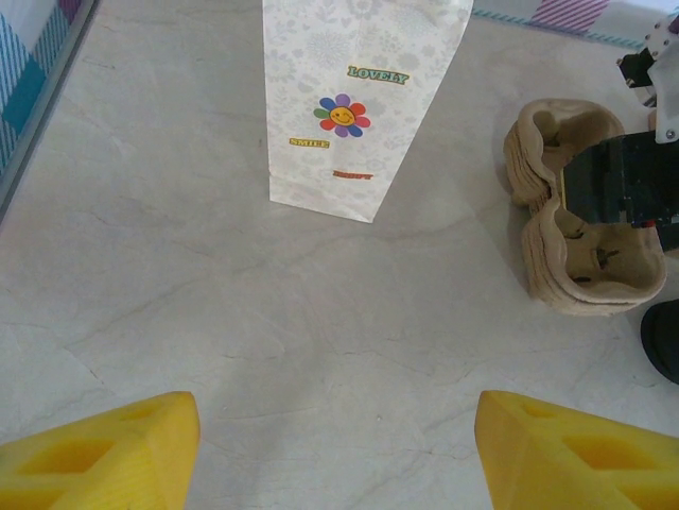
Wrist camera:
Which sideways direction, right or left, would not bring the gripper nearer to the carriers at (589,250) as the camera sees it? Left.
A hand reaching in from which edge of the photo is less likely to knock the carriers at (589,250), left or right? Left.
